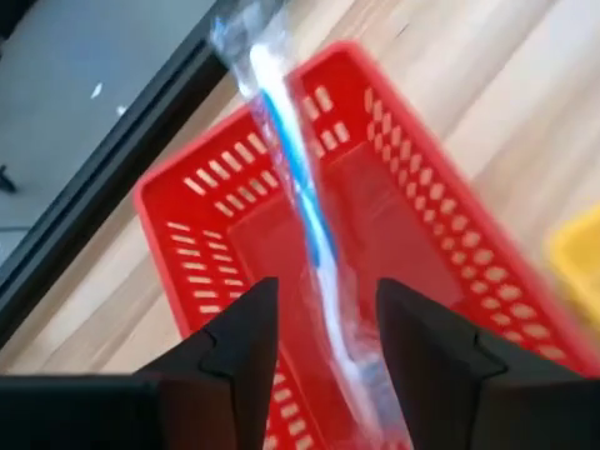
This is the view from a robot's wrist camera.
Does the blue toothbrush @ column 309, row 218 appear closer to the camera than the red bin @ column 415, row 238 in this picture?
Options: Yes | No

Yes

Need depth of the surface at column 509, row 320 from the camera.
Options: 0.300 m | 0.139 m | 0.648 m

0.139 m

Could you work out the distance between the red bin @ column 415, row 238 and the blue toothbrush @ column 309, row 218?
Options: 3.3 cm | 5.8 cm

5.8 cm

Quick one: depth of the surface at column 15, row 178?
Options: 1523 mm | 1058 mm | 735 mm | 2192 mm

1523 mm

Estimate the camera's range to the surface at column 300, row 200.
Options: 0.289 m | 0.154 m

0.154 m

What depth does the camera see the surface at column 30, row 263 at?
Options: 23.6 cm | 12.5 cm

23.6 cm

